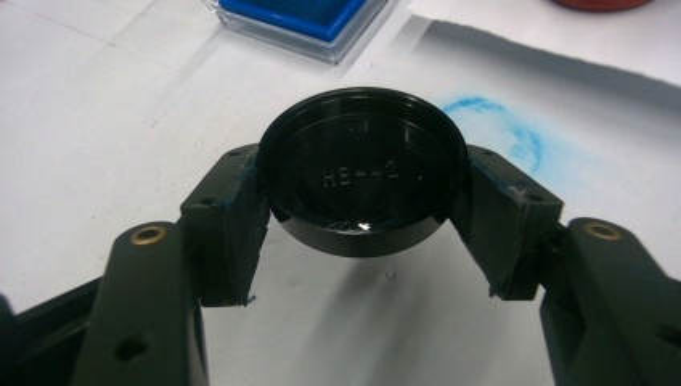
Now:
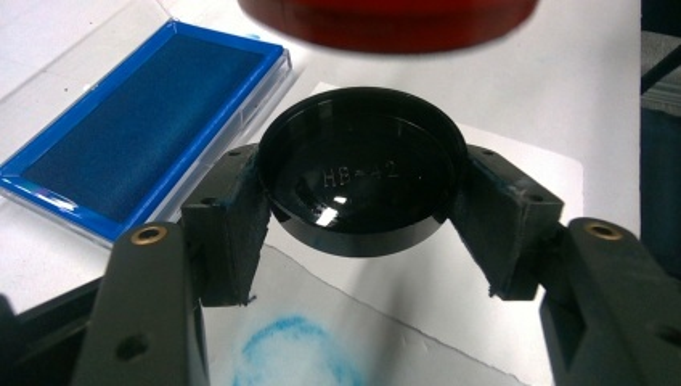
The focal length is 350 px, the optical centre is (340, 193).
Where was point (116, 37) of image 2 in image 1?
out of view
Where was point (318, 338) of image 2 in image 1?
[498, 112]
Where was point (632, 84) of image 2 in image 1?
out of view
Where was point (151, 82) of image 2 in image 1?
out of view
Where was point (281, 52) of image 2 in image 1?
out of view
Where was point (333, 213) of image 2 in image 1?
moved
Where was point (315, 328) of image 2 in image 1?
[494, 106]
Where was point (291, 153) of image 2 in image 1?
on the gripper
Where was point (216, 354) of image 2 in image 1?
hidden
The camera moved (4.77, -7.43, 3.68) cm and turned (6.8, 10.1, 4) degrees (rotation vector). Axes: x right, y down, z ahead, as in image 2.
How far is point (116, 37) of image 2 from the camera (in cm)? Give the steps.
In image 1: out of view, so can't triangulate
Estimated depth: about 24.4 cm
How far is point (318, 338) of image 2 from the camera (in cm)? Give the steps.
In image 1: (498, 112)
Lens distortion: small
With the camera's turn undone = (498, 112) rotated by (-6.8, -10.1, -4) degrees = (422, 150)
Parallax in y = 150 - 338 = -188 px
Pixels from centre = 150 - 193 = -43 px
Depth = (focal length * move down - pixels from centre * move ahead) / parallax = (350 * (-7.43) - (-43) * 3.68) / (-188) = (-2600.5 - (-158.24)) / (-188) = -2442.26 / (-188) = 13.0 cm
